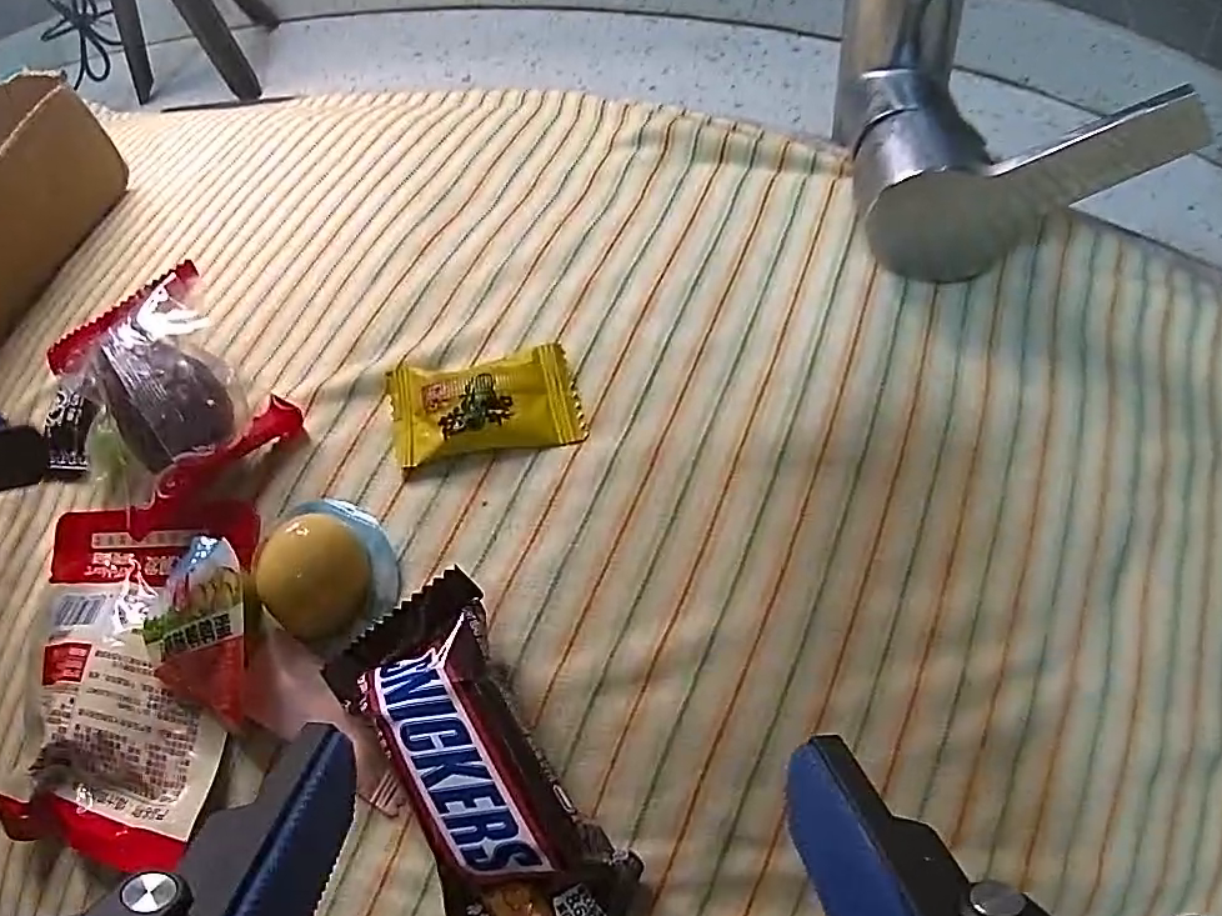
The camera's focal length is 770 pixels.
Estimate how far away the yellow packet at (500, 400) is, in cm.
19.7
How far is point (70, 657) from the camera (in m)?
0.177
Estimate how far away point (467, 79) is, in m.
0.326
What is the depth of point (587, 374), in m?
0.197
